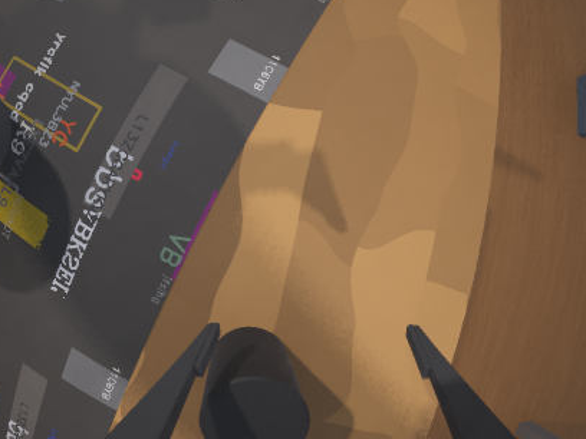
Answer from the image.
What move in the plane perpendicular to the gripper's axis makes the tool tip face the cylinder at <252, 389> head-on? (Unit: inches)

left: 0.9, then down: 0.7

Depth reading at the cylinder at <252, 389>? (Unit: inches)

4.5

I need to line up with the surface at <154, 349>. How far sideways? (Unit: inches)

left: 3.4

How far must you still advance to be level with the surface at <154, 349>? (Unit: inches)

1.4

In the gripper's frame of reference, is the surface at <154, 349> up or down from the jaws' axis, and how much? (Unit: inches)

down: 1.7

